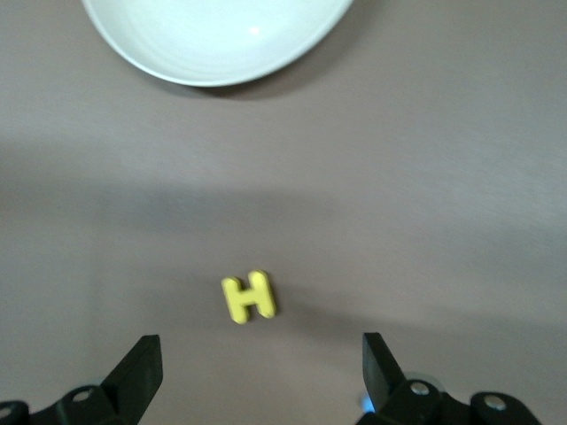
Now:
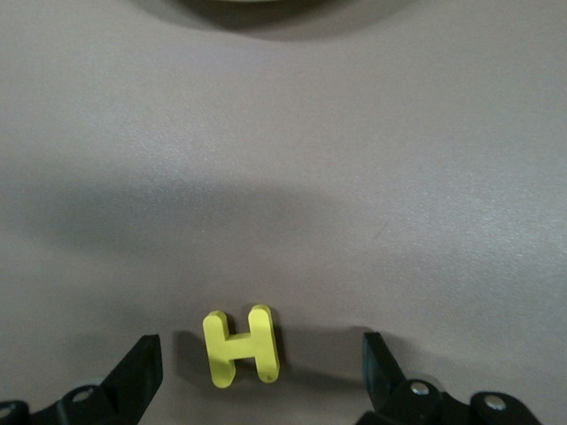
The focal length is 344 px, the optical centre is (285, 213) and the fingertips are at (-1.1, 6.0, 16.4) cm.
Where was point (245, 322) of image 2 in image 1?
[251, 281]
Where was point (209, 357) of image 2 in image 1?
[228, 305]
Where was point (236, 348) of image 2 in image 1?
[246, 298]
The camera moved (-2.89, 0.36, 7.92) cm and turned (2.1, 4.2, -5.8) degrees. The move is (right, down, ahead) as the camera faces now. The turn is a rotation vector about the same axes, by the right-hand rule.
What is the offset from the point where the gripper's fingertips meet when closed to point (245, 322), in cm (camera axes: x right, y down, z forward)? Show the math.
Match in image 1: (251, 281)
Lens distortion: small
With the camera's turn undone = (251, 281) rotated by (-2.1, -4.2, 5.8) degrees = (217, 290)
Shift in y = 290 - 322 = -32 px
Pixels from centre = 290 - 213 = 77 px
Depth = (focal length * move down - pixels from centre * move ahead) / shift = (344 * 0.36 - 77 * 7.92) / (-32) = (123.84 - 609.84) / (-32) = -486 / (-32) = 15.2 cm
Right of the camera = (x - centre x) * depth / focal length = (245 - 285) * 15.2 / 344 = -1.8 cm
Down from the camera = (y - centre y) * depth / focal length = (322 - 213) * 15.2 / 344 = 4.8 cm
From the fingertips = (right, down, depth) - fingertips = (-1.8, 4.8, 15.2) - (-1.1, 6.0, 16.4) = (-0.7, -1.2, -1.2) cm
Between the fingers? maybe
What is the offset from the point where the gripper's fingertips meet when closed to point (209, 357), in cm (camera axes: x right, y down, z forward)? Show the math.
Match in image 1: (228, 305)
Lens distortion: small
With the camera's turn undone = (228, 305) rotated by (-2.1, -4.2, 5.8) degrees = (191, 313)
Shift in y = 313 - 357 = -44 px
Pixels from centre = 313 - 213 = 100 px
Depth = (focal length * move down - pixels from centre * move ahead) / shift = (344 * 0.36 - 100 * 7.92) / (-44) = (123.84 - 792) / (-44) = -668.16 / (-44) = 15.2 cm
Right of the camera = (x - centre x) * depth / focal length = (209 - 285) * 15.2 / 344 = -3.4 cm
Down from the camera = (y - centre y) * depth / focal length = (357 - 213) * 15.2 / 344 = 6.4 cm
From the fingertips = (right, down, depth) - fingertips = (-3.4, 6.4, 15.2) - (-1.1, 6.0, 16.4) = (-2.3, 0.4, -1.2) cm
Between the fingers? maybe
